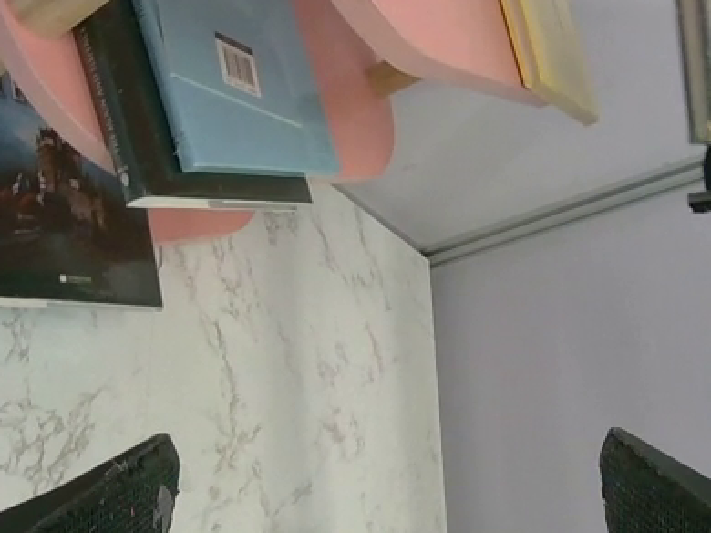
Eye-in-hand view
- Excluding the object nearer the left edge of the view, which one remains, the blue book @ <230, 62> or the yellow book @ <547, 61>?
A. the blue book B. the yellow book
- B
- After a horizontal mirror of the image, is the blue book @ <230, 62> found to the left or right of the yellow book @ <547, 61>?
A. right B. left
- A
